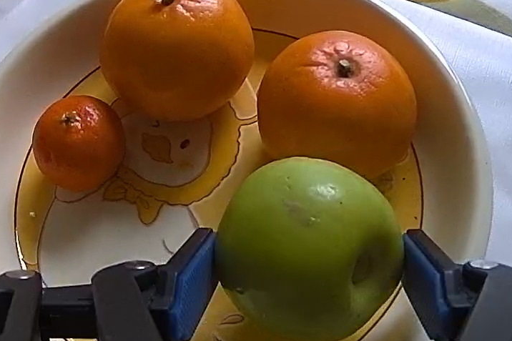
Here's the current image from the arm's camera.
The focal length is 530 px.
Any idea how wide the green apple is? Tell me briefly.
Maybe 45 millimetres.
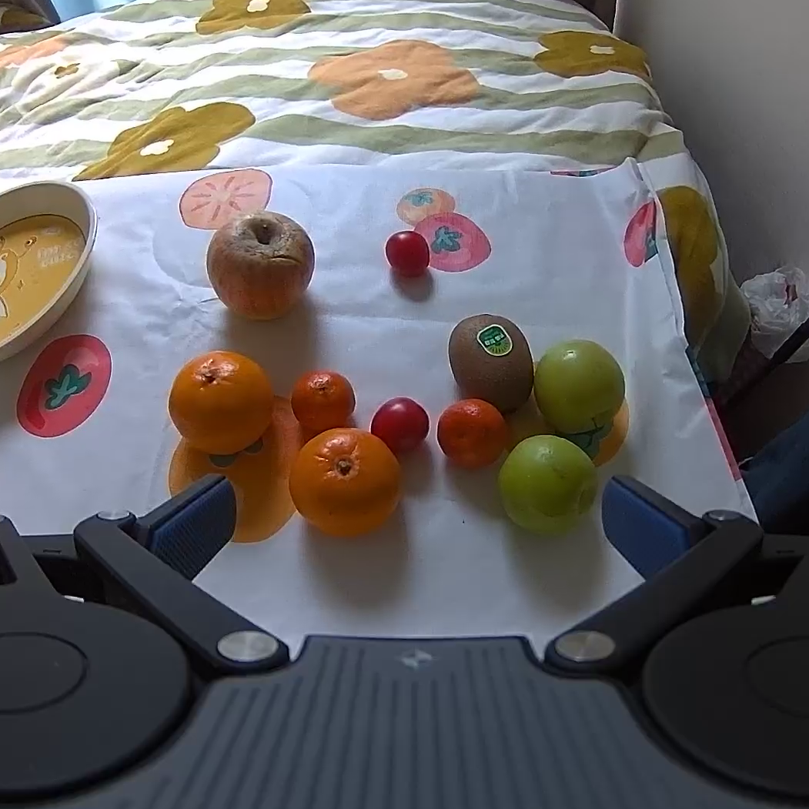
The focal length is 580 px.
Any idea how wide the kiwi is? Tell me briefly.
Maybe 47 millimetres.
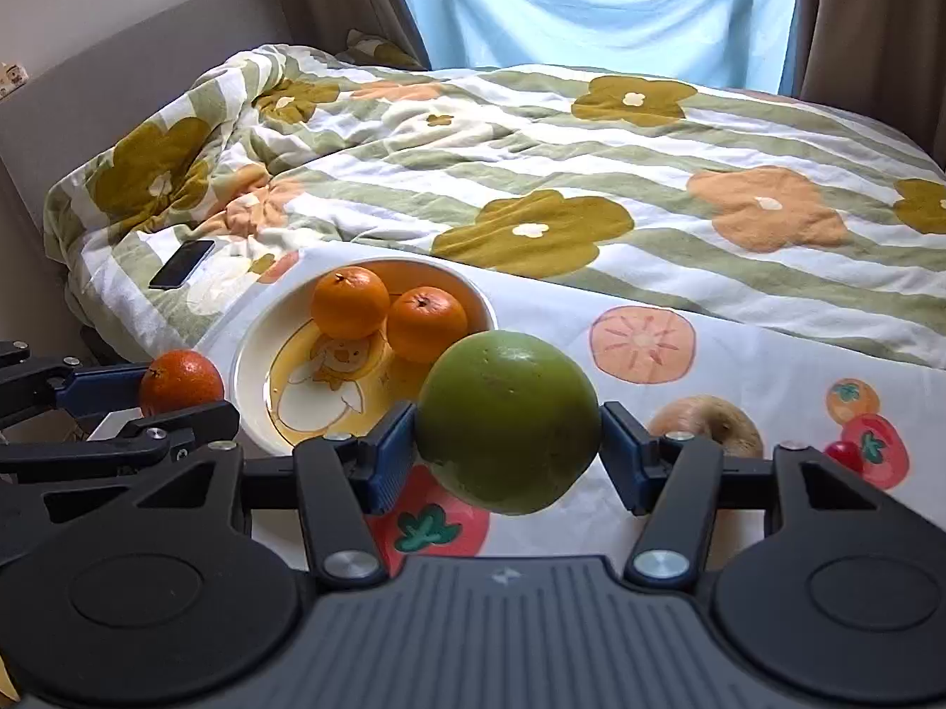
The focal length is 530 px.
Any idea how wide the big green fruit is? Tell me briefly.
Maybe 45 millimetres.
